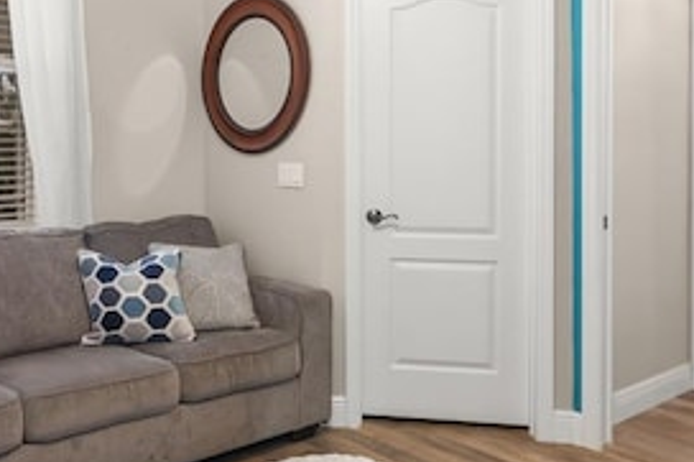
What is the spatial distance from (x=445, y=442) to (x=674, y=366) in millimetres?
1430

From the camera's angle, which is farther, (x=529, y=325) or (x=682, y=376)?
(x=682, y=376)

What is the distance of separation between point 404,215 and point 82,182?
1.51m

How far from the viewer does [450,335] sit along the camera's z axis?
3.56 m

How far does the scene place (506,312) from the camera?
11.6 feet

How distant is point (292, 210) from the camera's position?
3.56 metres

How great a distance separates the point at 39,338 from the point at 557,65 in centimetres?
244

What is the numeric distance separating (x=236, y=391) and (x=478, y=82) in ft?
5.62

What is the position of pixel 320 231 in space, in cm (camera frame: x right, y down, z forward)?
(-14, -1, 346)

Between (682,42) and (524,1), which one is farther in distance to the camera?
(682,42)

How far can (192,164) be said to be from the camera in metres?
3.91

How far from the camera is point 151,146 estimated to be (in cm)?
371

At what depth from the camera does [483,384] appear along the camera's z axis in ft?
11.7

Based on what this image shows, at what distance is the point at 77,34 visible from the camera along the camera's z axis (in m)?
3.25

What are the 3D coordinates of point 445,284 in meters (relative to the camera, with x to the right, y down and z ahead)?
(0.41, 0.23, 3.54)

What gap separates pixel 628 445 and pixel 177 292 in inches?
79.1

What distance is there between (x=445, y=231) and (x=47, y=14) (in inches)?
81.3

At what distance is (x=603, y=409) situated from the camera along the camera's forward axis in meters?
3.45

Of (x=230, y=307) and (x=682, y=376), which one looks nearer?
(x=230, y=307)

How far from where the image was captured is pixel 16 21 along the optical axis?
3.03 metres

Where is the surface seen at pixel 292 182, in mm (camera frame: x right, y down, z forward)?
(-279, -237, 3540)
